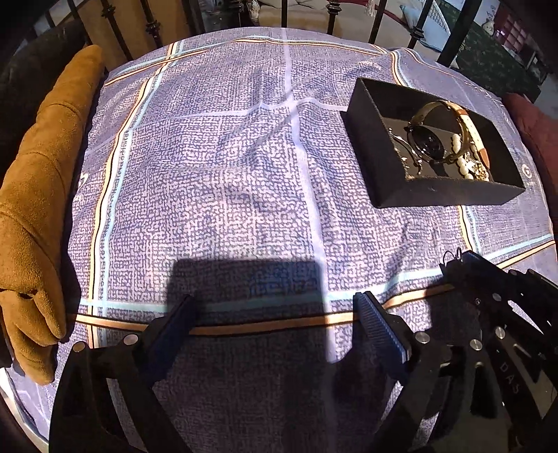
Which of the two, the cloth at (227, 157) or the spot at pixel (221, 377), is further from the camera?
Answer: The cloth at (227, 157).
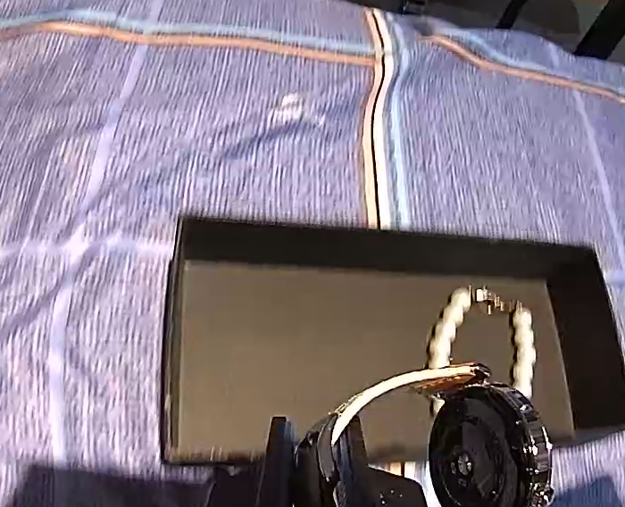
Which of the two, the black tray at (373, 246) or the wristwatch at (485, 465), is further from the camera?
Answer: The black tray.
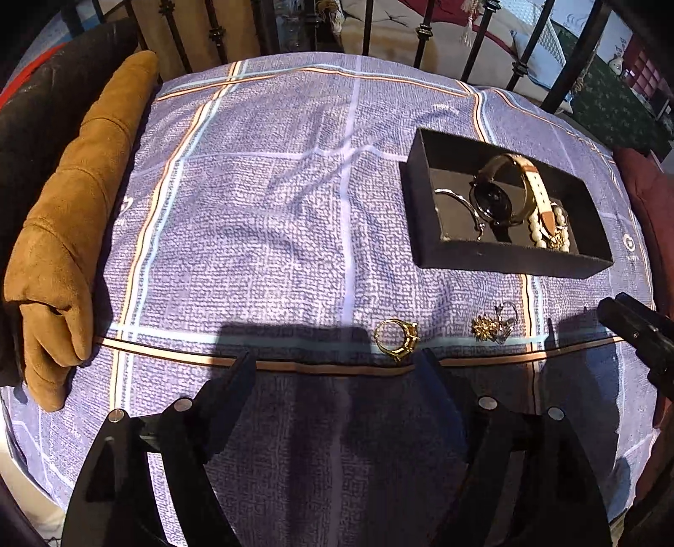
Which of the two, the cream-strapped watch at (499, 198) or the black tray at (501, 254), is further from the camera?
Answer: The cream-strapped watch.
